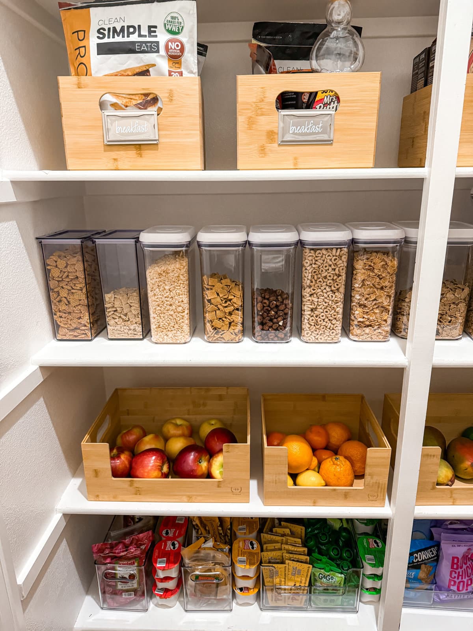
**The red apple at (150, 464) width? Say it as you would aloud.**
Eight centimetres

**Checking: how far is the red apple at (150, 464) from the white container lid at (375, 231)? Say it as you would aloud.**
Sixty-seven centimetres

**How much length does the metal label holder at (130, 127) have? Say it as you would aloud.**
Ten centimetres

